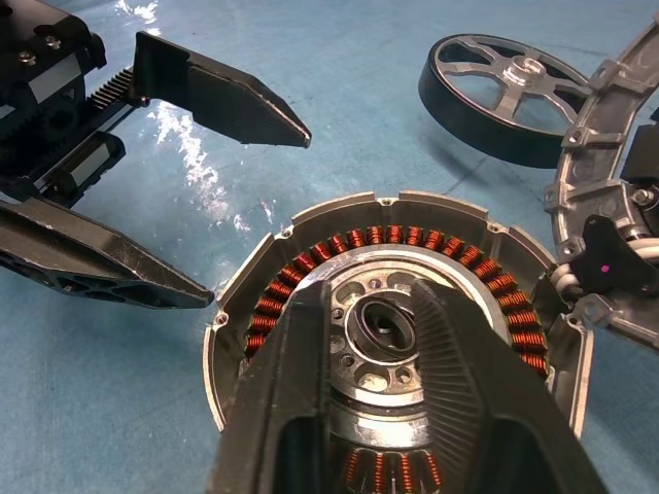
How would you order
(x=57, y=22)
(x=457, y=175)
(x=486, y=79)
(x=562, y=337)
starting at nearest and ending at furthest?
(x=562, y=337) → (x=57, y=22) → (x=457, y=175) → (x=486, y=79)

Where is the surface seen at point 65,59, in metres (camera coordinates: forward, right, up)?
(0.128, -0.083, 0.060)

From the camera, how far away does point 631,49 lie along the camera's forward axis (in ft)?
0.355

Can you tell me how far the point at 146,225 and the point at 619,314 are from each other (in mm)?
189

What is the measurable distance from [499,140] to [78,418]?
191mm

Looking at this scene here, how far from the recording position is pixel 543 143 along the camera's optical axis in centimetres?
16.8

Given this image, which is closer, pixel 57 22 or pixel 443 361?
pixel 443 361

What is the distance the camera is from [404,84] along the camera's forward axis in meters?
0.260

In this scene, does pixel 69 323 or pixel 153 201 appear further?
pixel 153 201

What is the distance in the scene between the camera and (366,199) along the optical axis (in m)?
0.136

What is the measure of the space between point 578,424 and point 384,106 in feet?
0.666

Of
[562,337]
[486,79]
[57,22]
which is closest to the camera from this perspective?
[562,337]

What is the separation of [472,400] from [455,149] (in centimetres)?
16.9

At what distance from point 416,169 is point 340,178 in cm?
3.8

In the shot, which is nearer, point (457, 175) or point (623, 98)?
point (623, 98)

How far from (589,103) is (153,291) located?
141 mm

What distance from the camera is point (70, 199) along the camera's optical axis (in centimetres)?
14.4

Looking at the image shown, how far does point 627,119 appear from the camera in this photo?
106mm

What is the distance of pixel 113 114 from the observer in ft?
0.516

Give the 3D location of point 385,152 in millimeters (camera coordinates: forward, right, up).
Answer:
(213, 32, 49)

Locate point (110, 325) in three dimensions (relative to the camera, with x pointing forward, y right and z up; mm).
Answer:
(159, -85, -31)

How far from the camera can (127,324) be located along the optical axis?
0.520ft

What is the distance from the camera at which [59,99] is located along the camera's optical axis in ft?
0.435
